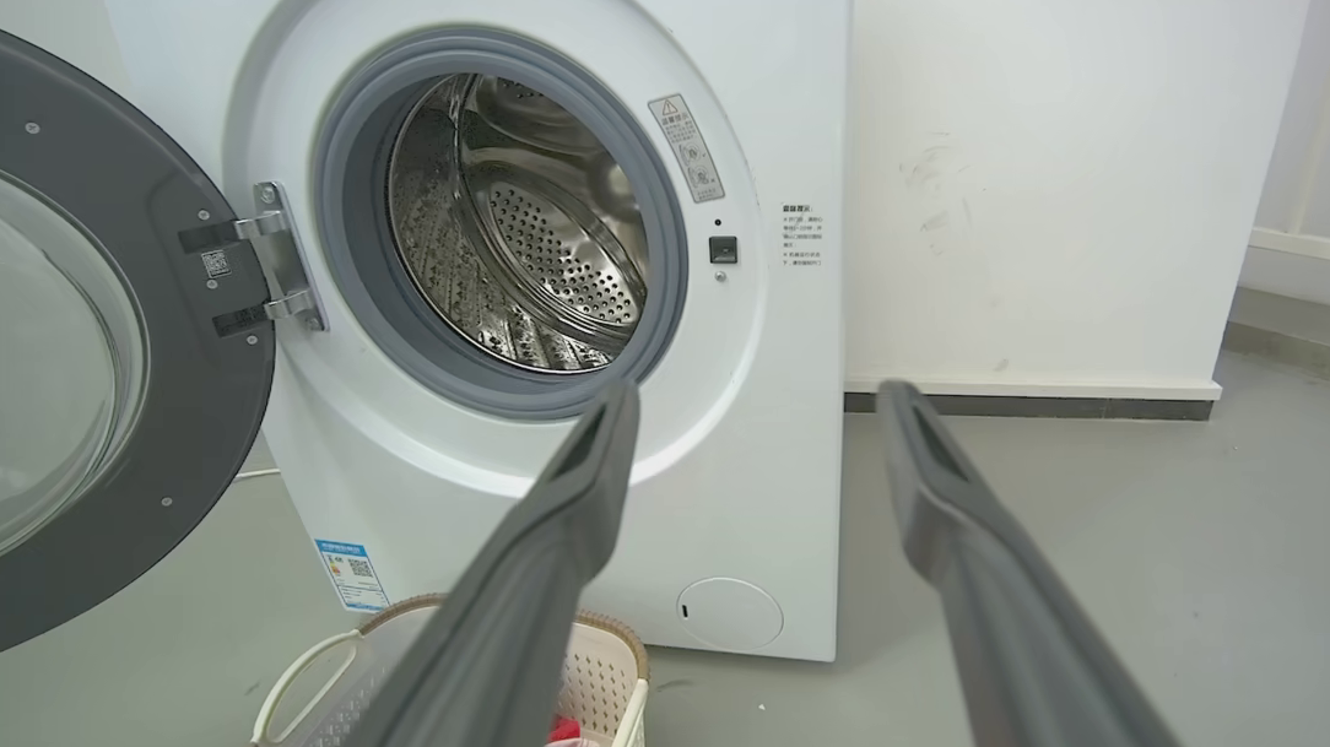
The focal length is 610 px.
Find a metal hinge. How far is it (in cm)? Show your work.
Location: (264, 231)
Opposite edges: (254, 194), (293, 317)
Size in pixels = sqrt((293 - 254)**2 + (317 - 194)**2) = 129 px
True size ~ 11.3 cm
Depth = focal length * true size / size in pixels = 610 * 11.3 / 129 = 53.4 cm
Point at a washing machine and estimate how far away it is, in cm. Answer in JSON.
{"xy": [443, 196], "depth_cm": 76.4}
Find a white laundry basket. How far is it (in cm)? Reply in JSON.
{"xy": [601, 699], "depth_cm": 58.1}
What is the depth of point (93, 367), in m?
0.441
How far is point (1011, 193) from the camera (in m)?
0.972
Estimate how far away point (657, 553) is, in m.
0.617
